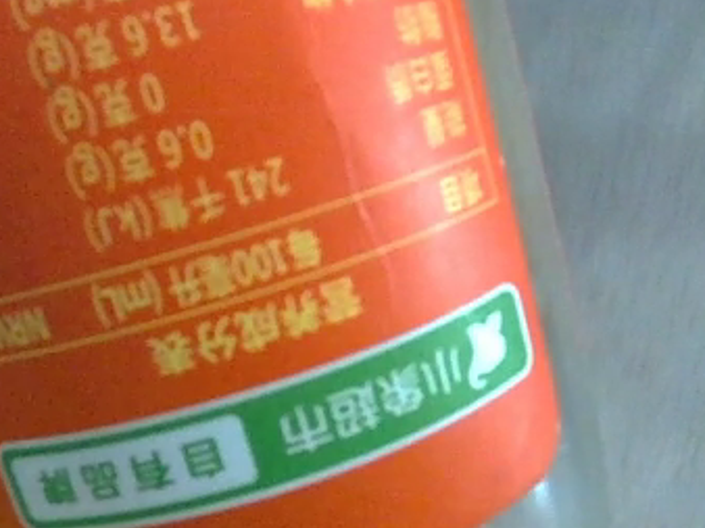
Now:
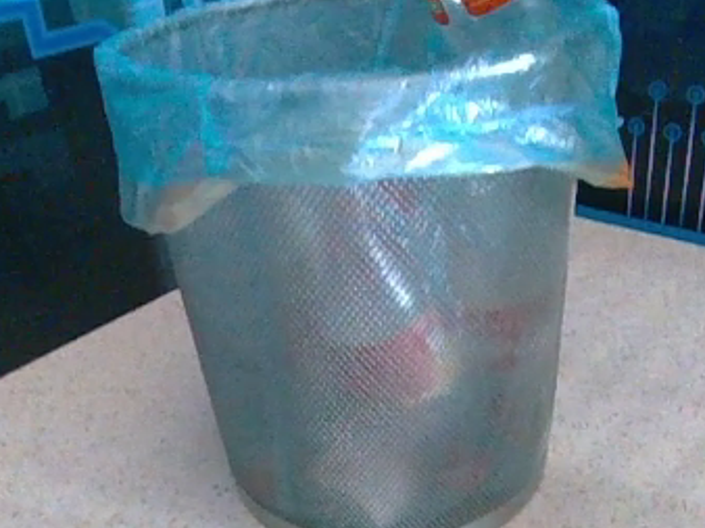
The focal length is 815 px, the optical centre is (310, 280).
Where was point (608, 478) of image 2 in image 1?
[562, 125]
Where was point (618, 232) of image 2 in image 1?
out of view
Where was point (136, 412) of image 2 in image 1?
hidden
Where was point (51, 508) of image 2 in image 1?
out of view
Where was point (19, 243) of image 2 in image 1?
out of view
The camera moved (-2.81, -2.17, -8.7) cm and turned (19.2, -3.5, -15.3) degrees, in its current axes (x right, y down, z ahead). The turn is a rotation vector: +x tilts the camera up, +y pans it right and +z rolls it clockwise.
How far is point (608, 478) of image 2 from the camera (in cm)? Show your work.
In image 1: (562, 125)
Lens distortion: small
With the camera's turn undone = (562, 125) rotated by (-19.2, 3.5, 15.3) degrees = (616, 479)
Disparity in x = 616 - 608 = 8 px, too small to triangulate
Estimated depth ≈ 50.5 cm
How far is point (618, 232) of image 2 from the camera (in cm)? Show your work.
In image 1: out of view, so can't triangulate
Estimated depth ≈ 79.9 cm
